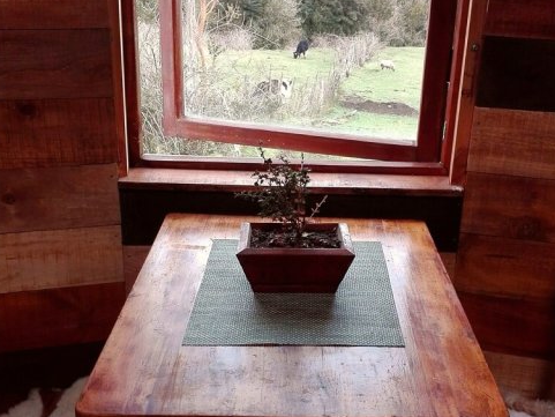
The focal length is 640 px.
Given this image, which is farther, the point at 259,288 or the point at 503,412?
the point at 259,288

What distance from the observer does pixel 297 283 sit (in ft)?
4.62

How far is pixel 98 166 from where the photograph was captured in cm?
187

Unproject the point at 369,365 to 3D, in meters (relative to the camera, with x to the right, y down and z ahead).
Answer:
(0.17, 0.28, 1.15)

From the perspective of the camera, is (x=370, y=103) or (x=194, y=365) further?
(x=370, y=103)

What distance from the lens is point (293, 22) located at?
75.2 inches

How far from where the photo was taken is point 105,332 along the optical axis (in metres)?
2.04

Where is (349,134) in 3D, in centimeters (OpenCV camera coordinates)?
(23, -23, 202)

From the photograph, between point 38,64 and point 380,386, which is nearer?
point 380,386

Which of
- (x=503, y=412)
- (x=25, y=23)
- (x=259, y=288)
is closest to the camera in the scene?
(x=503, y=412)

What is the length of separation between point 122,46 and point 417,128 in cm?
92

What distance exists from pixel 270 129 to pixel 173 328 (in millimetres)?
896

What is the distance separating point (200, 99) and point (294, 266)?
84 centimetres

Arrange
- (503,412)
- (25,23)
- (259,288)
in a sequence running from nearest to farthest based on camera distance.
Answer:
1. (503,412)
2. (259,288)
3. (25,23)

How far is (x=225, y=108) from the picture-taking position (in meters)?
2.03

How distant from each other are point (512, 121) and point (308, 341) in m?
0.95

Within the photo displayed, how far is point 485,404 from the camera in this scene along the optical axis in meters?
1.05

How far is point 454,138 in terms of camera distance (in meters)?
1.86

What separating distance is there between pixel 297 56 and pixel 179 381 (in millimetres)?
1150

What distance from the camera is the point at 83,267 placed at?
1.96 meters

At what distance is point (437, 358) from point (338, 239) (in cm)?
39

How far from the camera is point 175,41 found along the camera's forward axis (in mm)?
1925

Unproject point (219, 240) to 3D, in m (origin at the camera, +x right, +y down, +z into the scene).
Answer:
(-0.15, 0.08, 1.68)
